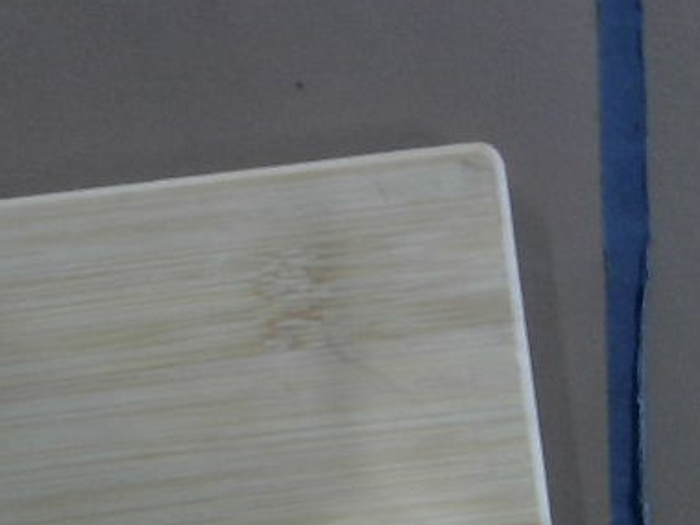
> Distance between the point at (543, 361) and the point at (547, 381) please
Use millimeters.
4 mm
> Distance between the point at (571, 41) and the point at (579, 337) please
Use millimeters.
61 mm
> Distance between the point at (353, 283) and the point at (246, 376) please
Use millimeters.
26 mm
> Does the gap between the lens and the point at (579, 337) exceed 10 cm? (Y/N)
Y
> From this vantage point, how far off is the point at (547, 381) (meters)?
0.176 m
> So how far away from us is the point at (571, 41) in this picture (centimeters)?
18.4 cm
